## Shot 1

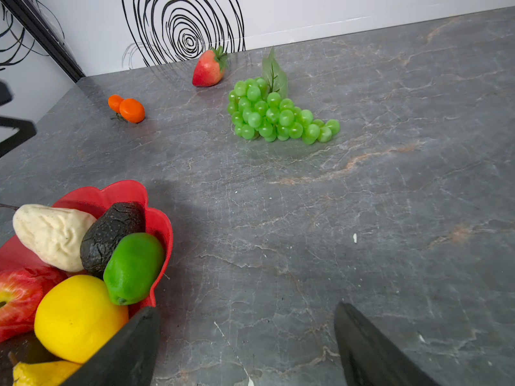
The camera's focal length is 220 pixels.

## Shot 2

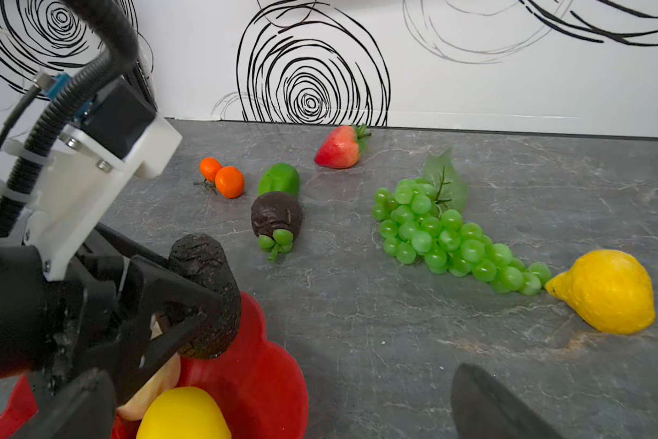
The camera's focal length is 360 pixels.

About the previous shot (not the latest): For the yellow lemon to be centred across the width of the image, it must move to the right.
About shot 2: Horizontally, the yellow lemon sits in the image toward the right.
